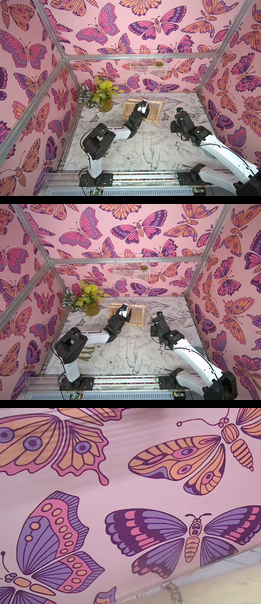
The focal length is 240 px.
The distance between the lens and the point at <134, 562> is 46.9 centimeters.
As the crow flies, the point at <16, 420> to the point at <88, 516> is 16.2 centimeters.
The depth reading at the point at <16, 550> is 41.2 centimeters.
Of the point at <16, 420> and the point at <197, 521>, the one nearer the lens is the point at <16, 420>.
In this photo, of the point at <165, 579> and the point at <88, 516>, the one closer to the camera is the point at <88, 516>.
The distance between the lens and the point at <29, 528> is 40.9 centimeters.
